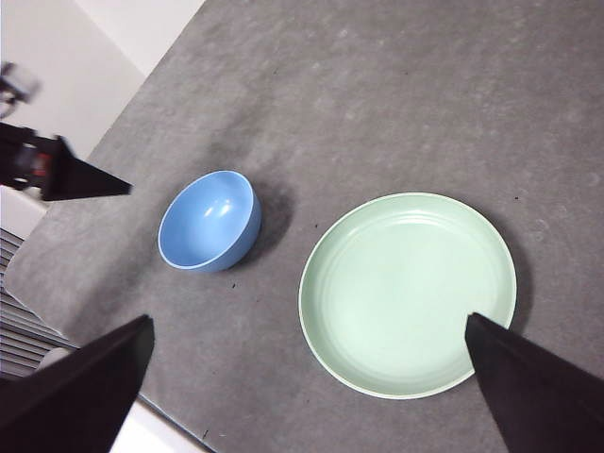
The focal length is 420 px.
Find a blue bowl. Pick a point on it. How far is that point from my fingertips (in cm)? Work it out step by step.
Where the fingertips would meet: pixel (313, 327), depth ≈ 12.3 cm
Blue bowl: pixel (210, 224), depth ≈ 56.3 cm
Ahead = object depth - fingertip depth = 56.3 - 12.3 = 44.0 cm
Right of the fingertips ≈ -13.2 cm
Down from the fingertips ≈ -3.1 cm
Straight-line distance = √(ahead² + right² + down²) = √(44.0² + (-13.2)² + (-3.1)²) = 46.0 cm
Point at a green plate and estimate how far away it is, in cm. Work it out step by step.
Location: (394, 277)
Opposite edges: (340, 380), (470, 208)
Size in the image = √((470 - 340)² + (380 - 208)²) = 216 px
Real size ≈ 19.9 cm
Distance from the camera = focal length · real size / size in the image = 420 · 19.9 / 216 = 38.7 cm
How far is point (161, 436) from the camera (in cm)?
45.0
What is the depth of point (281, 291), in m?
0.477
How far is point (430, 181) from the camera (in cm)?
46.6
